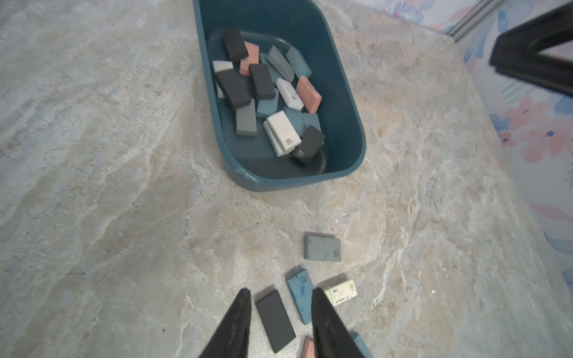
If I slice the image with a vertical cut through the gripper, which piece, left or right, would contain the grey eraser @ 321,248? Answer in JSON.
=> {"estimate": "right"}
Would the dark eraser @ 279,331 have a smaller row number than the grey eraser @ 321,248 in an image array where row 0 is the top? Answer in JSON.
=> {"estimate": "no"}
